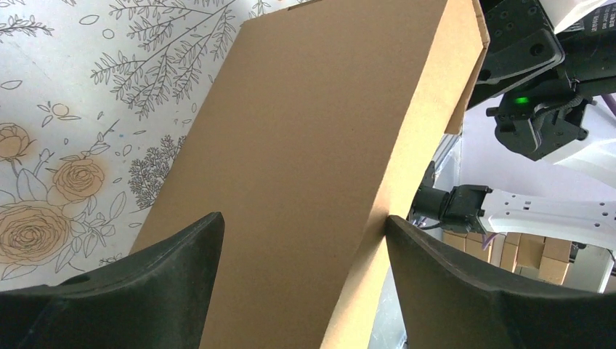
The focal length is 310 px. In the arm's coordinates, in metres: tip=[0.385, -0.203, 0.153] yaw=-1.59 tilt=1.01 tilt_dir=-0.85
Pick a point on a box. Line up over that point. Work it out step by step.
Box: at (338, 96)
Spot straight below the gripper: (262, 203)
Offset right in the image ≈ 0.029 m
Offset up in the image ≈ 0.056 m
Image right, in the arm's axes = (cos(yaw), sin(yaw)) = (cos(-1.59), sin(-1.59)) = (-0.019, -1.000)
Image up, in the arm's axes = (-sin(yaw), cos(yaw)) = (1.000, -0.019)
Move = offset right · image right + offset up · image up = 0.029 · (-0.019, -1.000) + 0.056 · (1.000, -0.019) = (0.055, -0.030) m
New position = tip + move = (0.385, -0.203) + (0.055, -0.030) = (0.440, -0.233) m
Length of the move = √(0.055² + (-0.030)²) = 0.063 m
Lined up already (within 0.02 m)? 0.063 ≥ 0.02, so no
